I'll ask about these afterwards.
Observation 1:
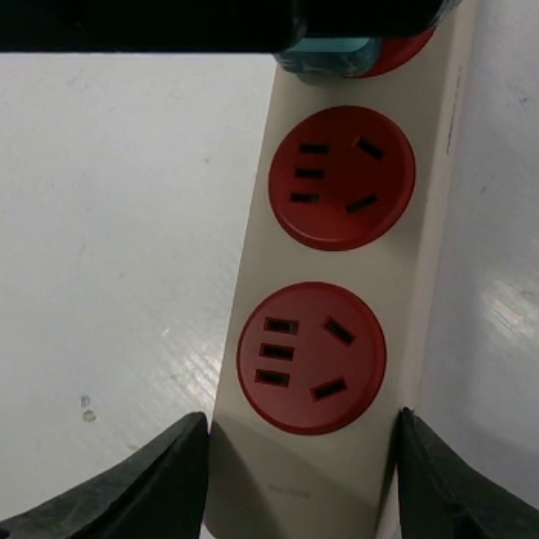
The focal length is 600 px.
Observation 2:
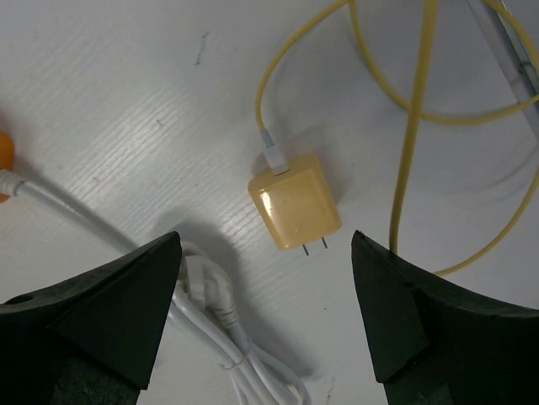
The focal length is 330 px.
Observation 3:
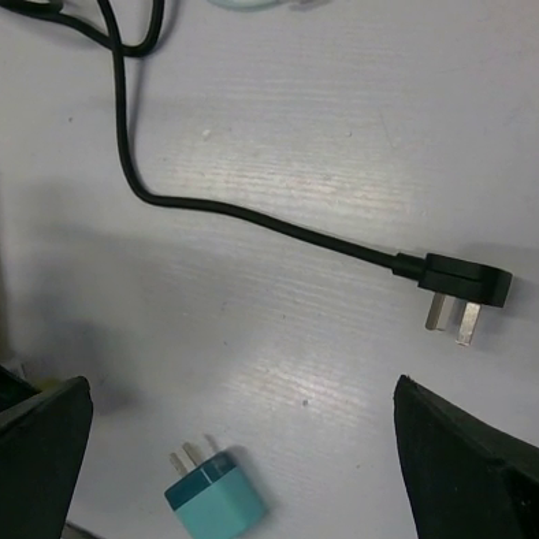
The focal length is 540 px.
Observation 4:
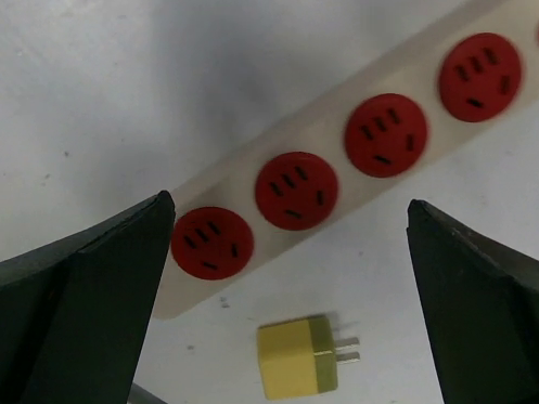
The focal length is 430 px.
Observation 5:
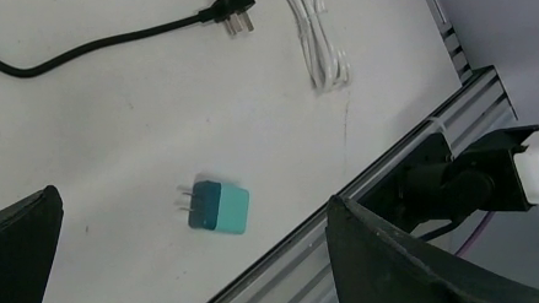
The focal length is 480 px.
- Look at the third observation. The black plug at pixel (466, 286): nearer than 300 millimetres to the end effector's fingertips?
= yes
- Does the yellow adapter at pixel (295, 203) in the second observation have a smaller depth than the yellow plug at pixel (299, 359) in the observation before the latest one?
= yes
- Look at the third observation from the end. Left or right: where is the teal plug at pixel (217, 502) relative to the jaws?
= left
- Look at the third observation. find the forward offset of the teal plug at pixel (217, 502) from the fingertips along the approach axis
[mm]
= 36
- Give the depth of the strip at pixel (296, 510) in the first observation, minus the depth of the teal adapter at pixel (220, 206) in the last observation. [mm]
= -264
